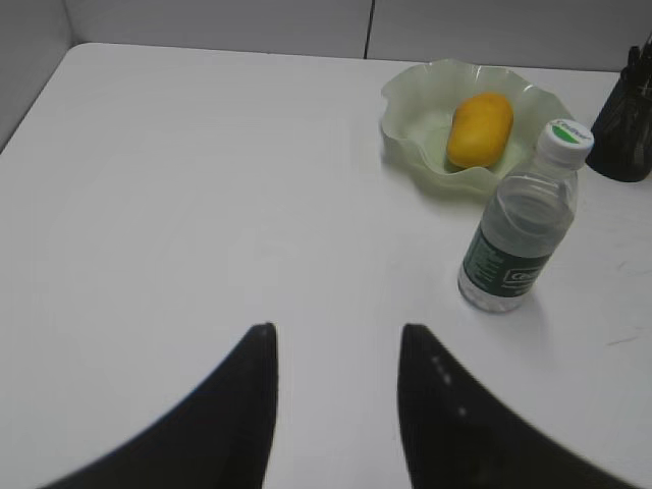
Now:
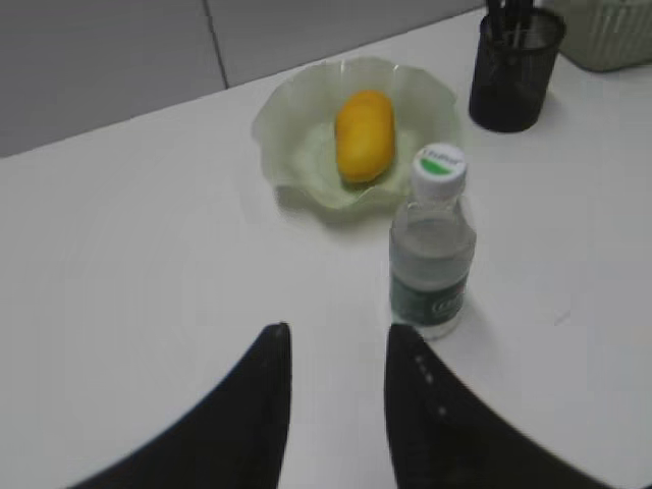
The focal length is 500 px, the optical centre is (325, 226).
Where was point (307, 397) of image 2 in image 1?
[361, 315]
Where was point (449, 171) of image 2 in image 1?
[578, 142]
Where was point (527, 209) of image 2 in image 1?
[610, 243]
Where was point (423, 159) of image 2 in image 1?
[556, 127]
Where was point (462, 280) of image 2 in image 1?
[546, 256]
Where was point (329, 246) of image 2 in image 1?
[417, 209]
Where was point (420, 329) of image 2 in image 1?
[482, 297]
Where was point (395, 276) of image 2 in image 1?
[482, 235]
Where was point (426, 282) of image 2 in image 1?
[511, 245]
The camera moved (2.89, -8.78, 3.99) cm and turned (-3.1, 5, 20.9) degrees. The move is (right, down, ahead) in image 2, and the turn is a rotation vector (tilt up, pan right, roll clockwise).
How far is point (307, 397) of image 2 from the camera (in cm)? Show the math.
In image 1: (361, 315)
Lens distortion: small
With the camera's turn undone = (361, 315) rotated by (3.1, -5, -20.9) degrees = (342, 277)
Shift in y = 277 − 397 = -120 px
Pixels from centre = 277 − 226 = 51 px
Depth = (focal length × move down − pixels from centre × move ahead) / shift = (500 × (-8.78) − 51 × 3.99) / (-120) = (-4390 − 203.49) / (-120) = -4593.49 / (-120) = 38.3 cm
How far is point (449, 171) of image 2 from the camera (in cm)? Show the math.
In image 1: (578, 142)
Lens distortion: small
With the camera's turn undone = (578, 142) rotated by (3.1, -5, -20.9) degrees = (480, 42)
Shift in y = 42 − 171 = -129 px
Pixels from centre = 42 − 226 = -184 px
Depth = (focal length × move down − pixels from centre × move ahead) / shift = (500 × (-8.78) − (-184) × 3.99) / (-129) = (-4390 − (-734.16)) / (-129) = -3655.84 / (-129) = 28.3 cm
